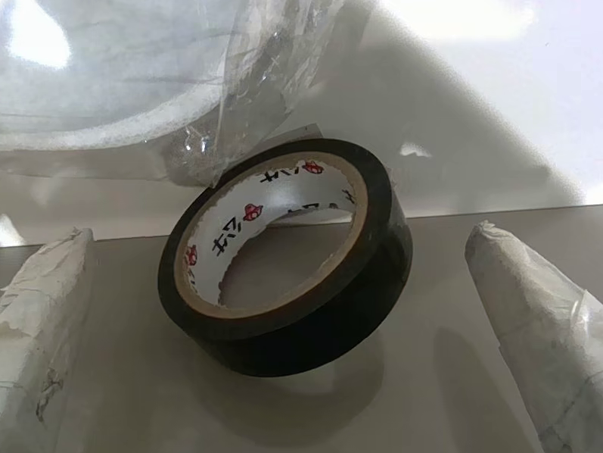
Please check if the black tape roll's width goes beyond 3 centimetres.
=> Yes.
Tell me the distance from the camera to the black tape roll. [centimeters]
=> Approximately 11.6 centimetres.
